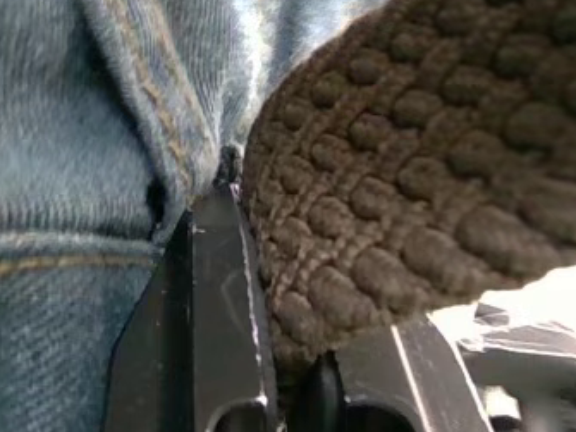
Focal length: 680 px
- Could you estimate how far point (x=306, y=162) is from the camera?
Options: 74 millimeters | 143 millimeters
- 74 millimeters
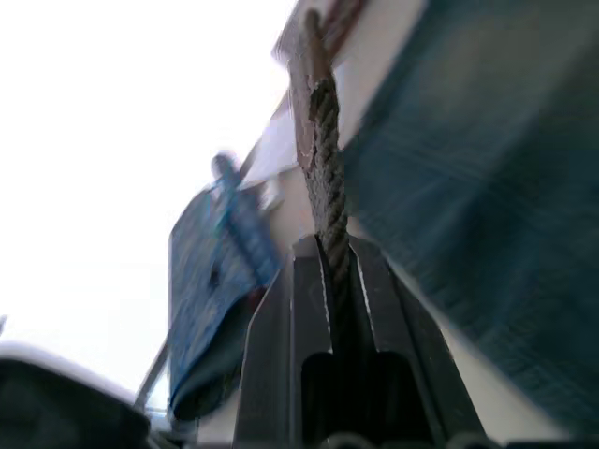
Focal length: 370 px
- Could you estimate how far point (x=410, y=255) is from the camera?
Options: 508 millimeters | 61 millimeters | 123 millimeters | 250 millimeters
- 250 millimeters
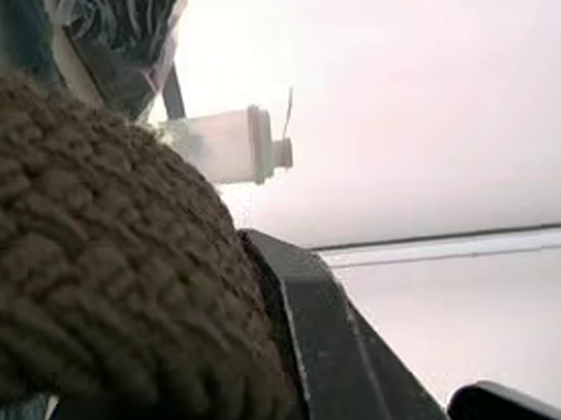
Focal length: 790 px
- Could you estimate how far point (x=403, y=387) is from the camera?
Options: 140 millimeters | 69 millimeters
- 69 millimeters
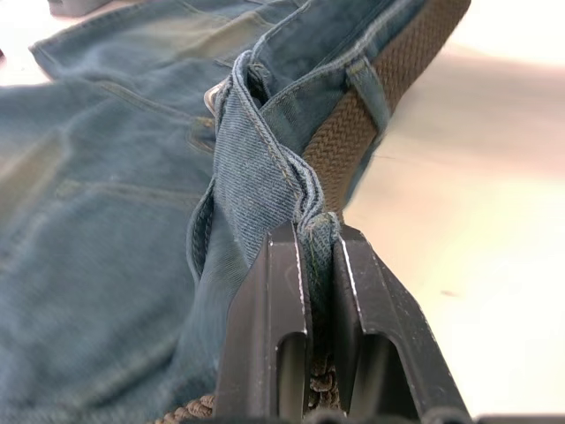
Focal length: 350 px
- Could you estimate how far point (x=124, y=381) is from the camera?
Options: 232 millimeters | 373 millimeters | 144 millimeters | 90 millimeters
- 144 millimeters
